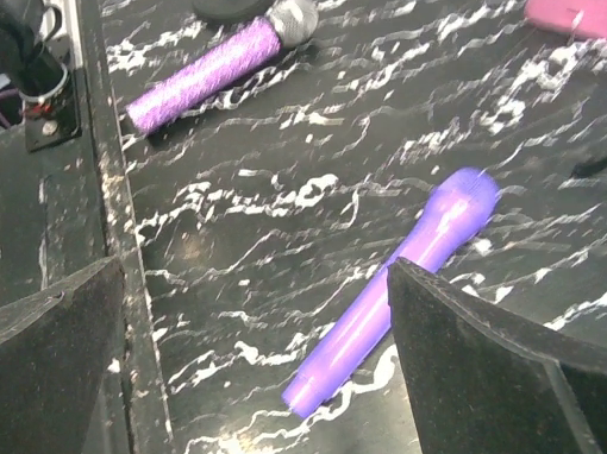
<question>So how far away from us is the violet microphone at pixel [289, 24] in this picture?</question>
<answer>approximately 0.511 meters</answer>
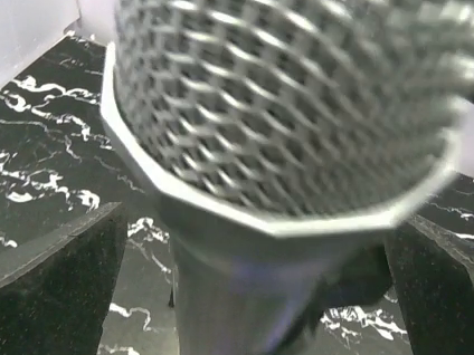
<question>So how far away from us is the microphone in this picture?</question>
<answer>approximately 0.061 meters</answer>
